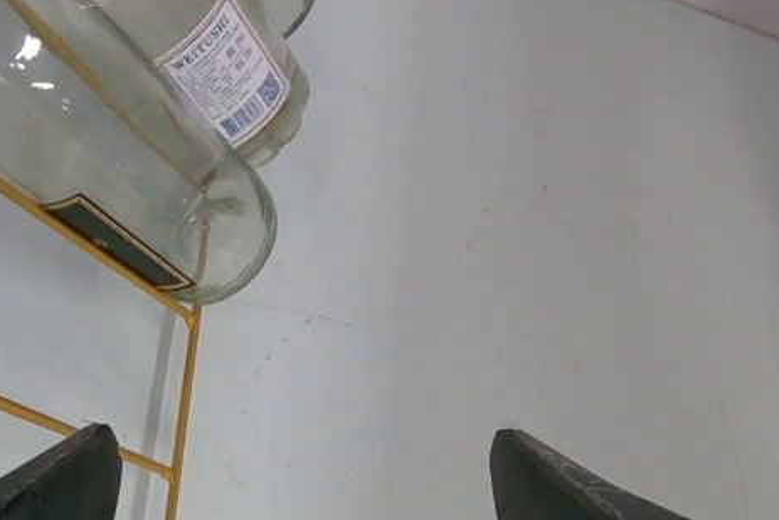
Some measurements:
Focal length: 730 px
Prompt: What's the straight-line gap from fingertip to the bottle seen at 24,74?
(A) 283 millimeters (B) 194 millimeters
Response: (B)

